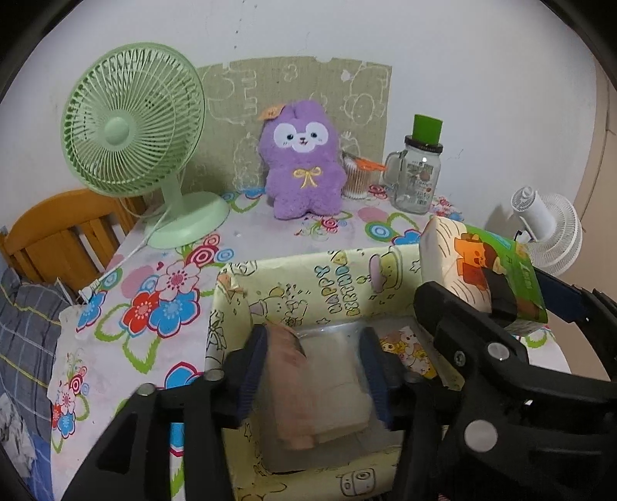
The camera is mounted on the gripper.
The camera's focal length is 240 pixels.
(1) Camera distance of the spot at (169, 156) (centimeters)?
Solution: Around 23.4 centimeters.
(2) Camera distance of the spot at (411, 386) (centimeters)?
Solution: Around 6.5 centimeters.
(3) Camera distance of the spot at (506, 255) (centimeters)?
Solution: Around 9.1 centimeters.
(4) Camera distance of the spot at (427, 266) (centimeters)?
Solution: Around 10.1 centimeters.
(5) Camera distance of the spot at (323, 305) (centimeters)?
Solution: Around 20.1 centimeters.
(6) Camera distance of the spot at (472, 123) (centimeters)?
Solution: Around 40.7 centimeters.
